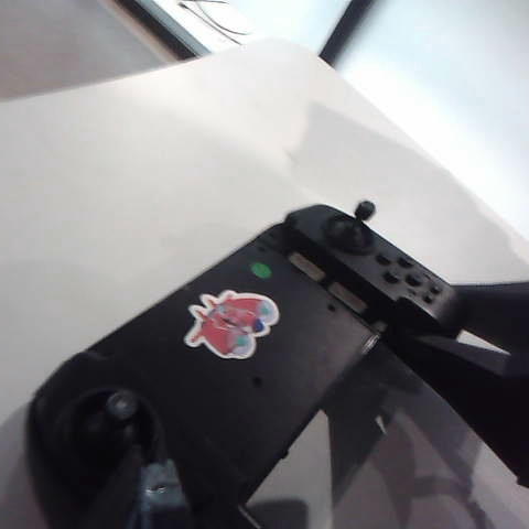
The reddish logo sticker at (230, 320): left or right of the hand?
right

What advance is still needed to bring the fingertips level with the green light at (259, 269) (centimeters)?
16.0

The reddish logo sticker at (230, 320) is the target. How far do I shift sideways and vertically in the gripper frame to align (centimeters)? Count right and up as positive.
2.5, -5.4

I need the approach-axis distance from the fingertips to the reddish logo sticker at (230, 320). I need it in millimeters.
124

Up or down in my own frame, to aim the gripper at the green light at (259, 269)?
down

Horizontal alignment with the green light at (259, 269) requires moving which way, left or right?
right

